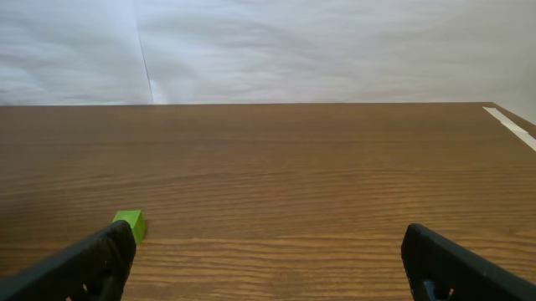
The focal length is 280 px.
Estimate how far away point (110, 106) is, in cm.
61.0
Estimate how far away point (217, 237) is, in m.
0.311
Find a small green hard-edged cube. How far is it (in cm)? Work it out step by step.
Position in the image: (136, 221)
Edge pixels: (122, 211), (144, 233)
Span in the image = √((144 - 122)² + (233 - 211)²) = 31 px
Physical span ≈ 3.6 cm
Distance = focal length × physical span / span in the image = 280 × 3.6 / 31 = 32.5 cm
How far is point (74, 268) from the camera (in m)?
0.071
